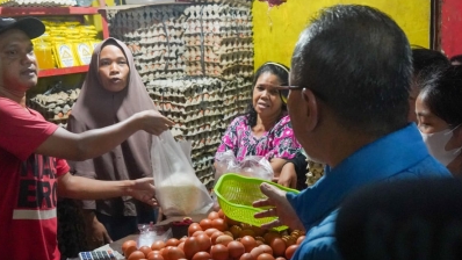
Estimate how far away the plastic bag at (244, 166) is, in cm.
284.9
